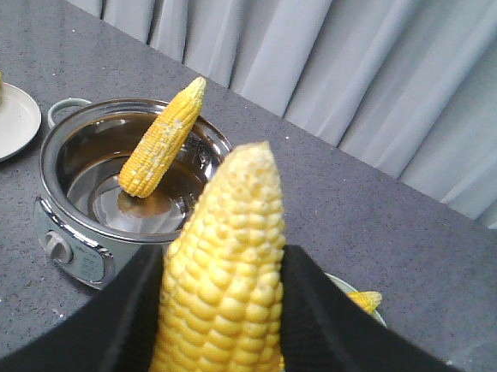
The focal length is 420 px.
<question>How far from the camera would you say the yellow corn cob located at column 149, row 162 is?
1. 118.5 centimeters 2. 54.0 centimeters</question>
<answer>2</answer>
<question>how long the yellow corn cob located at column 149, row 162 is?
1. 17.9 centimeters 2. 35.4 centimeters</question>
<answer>1</answer>
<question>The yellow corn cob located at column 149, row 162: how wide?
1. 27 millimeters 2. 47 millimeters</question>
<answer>2</answer>
